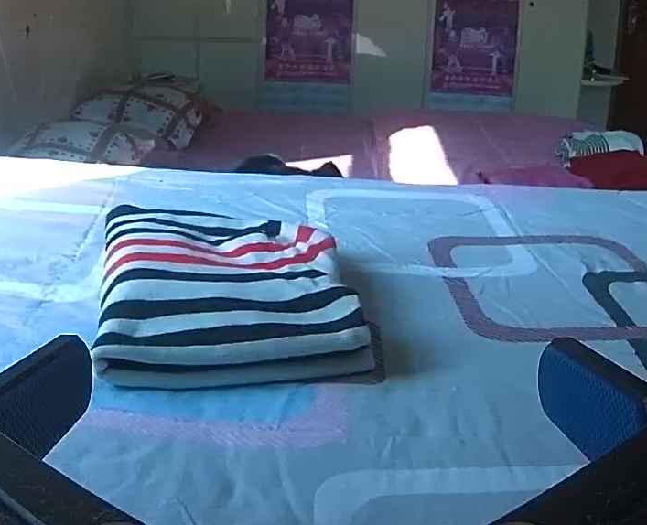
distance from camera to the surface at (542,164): 1.91 m
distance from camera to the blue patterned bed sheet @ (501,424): 0.47 m
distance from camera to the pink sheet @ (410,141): 2.13 m
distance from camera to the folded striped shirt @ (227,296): 0.55 m
